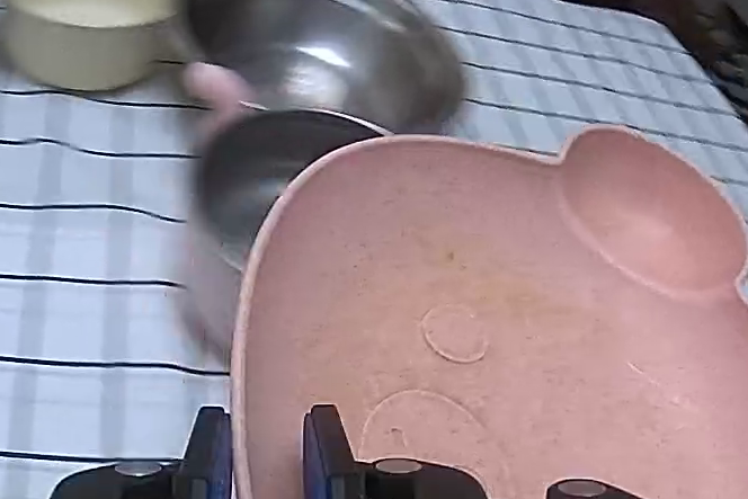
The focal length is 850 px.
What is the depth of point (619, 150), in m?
0.208
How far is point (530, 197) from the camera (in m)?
0.205
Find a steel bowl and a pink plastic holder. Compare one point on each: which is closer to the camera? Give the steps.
Steel bowl: at (311, 36), depth ~ 55.7 cm
Pink plastic holder: at (524, 321), depth ~ 19.5 cm
Compare the depths: 19.5 < 55.7
Closer: pink plastic holder
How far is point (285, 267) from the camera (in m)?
0.174
